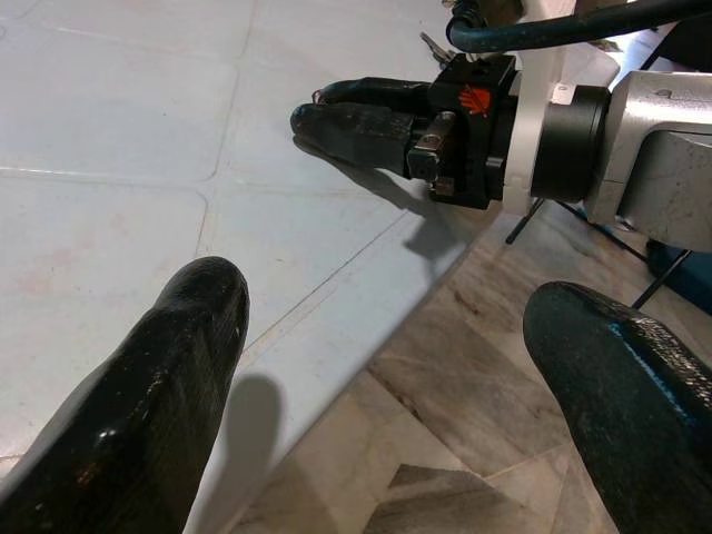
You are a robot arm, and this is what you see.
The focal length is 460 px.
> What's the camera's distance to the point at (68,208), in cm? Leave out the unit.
16.3
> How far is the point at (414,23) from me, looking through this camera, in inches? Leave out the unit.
14.4
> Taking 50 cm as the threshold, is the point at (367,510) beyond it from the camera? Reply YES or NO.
YES
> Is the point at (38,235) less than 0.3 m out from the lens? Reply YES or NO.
YES
